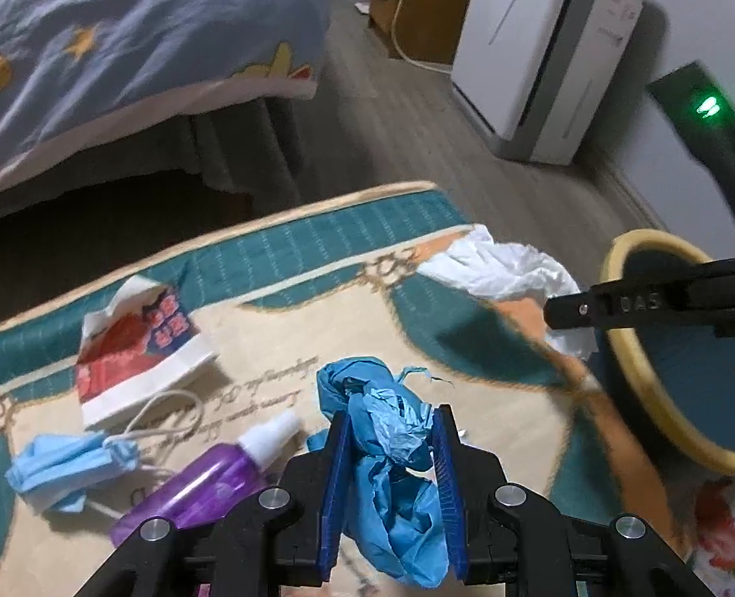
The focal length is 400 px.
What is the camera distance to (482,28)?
0.807 metres

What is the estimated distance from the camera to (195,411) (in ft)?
0.709

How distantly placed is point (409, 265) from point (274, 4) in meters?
0.283

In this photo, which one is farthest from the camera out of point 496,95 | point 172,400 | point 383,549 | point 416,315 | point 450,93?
point 450,93

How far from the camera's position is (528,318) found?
280mm

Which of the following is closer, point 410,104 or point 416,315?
point 416,315

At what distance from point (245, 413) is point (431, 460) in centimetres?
14.7

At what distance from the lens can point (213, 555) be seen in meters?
0.060

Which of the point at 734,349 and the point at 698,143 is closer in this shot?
the point at 698,143

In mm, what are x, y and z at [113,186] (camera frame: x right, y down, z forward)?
(-516, -232, 667)

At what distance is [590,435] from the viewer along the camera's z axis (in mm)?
225

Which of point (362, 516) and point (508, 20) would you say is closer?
point (362, 516)

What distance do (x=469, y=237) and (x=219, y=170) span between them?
363mm

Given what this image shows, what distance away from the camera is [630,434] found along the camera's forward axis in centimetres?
22.7

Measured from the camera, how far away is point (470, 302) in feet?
0.928

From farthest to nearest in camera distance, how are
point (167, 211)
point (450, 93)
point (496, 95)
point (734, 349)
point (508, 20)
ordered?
1. point (450, 93)
2. point (496, 95)
3. point (508, 20)
4. point (167, 211)
5. point (734, 349)

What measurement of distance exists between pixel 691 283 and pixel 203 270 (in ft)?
0.937

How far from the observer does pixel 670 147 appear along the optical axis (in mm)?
631

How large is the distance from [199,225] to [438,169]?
0.482 metres

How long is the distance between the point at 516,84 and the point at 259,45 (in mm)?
632

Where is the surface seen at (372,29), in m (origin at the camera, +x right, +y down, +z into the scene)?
(-0.002, -1.159, 1.438)

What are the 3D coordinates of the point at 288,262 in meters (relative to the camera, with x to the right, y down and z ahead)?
(-0.058, -0.027, 0.289)

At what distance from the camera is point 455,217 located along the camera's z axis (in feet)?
1.100
